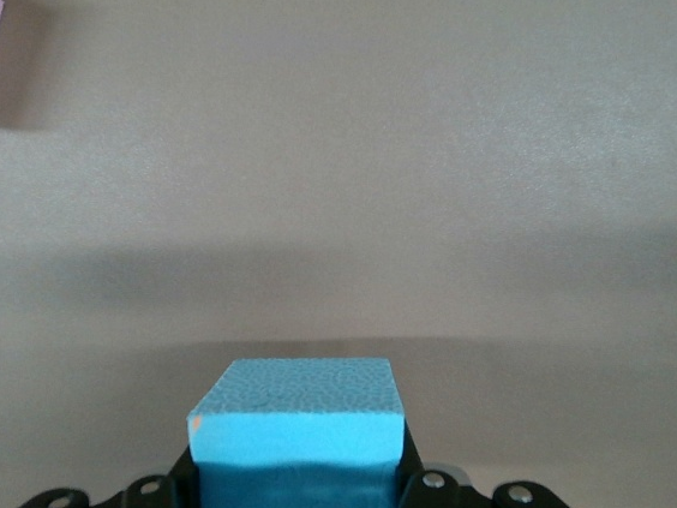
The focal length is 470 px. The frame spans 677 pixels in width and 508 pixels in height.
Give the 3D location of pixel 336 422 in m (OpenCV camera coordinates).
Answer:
(0.000, 0.043, 0.117)

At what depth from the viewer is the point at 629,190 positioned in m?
0.217

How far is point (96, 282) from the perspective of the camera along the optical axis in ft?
0.777

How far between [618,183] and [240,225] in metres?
0.181

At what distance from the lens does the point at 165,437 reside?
0.243 metres

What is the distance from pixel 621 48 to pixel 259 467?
0.230m

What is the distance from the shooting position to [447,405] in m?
0.232

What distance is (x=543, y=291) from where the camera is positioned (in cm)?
22.4

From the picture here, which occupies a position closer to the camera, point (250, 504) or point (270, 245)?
point (250, 504)

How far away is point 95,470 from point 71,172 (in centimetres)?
15.9

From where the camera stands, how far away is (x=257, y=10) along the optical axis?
0.721ft

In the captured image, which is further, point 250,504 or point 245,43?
point 245,43

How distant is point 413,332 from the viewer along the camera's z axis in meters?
0.230

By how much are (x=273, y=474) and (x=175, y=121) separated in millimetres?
174

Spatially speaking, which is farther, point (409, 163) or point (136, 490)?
point (409, 163)

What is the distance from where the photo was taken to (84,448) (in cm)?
24.6

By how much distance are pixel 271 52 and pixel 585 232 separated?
0.171 m

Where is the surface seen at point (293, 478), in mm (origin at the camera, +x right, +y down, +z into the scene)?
(-12, 58, 119)

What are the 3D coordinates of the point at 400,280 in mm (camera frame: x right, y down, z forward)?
(30, 13, 227)

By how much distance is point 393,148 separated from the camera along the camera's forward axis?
22.2 cm

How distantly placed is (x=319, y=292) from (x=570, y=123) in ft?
0.467

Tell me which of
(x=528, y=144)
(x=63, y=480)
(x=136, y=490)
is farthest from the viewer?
(x=63, y=480)

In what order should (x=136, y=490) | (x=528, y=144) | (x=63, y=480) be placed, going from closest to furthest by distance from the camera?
(x=136, y=490) < (x=528, y=144) < (x=63, y=480)
